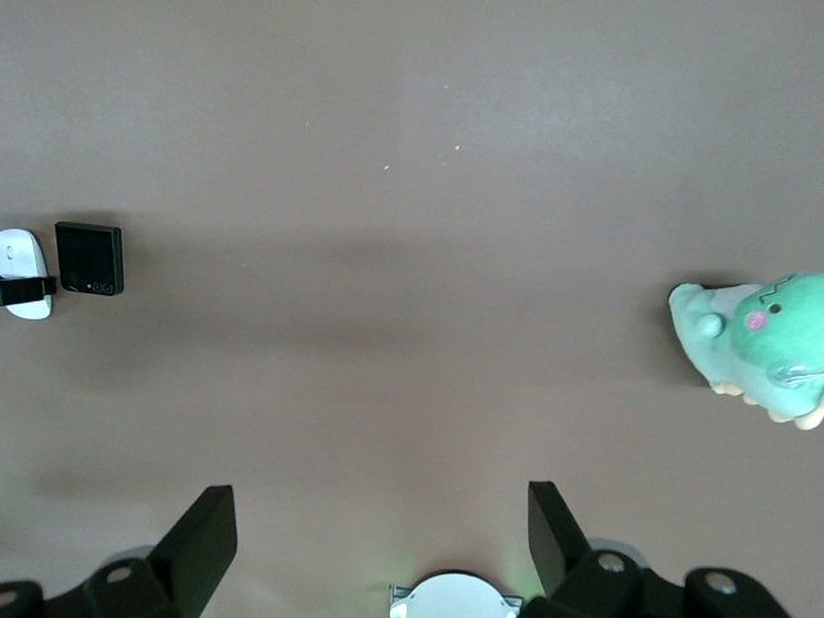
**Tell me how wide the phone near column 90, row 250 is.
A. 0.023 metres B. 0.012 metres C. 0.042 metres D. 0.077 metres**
D

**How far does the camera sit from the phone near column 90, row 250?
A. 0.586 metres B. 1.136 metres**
A

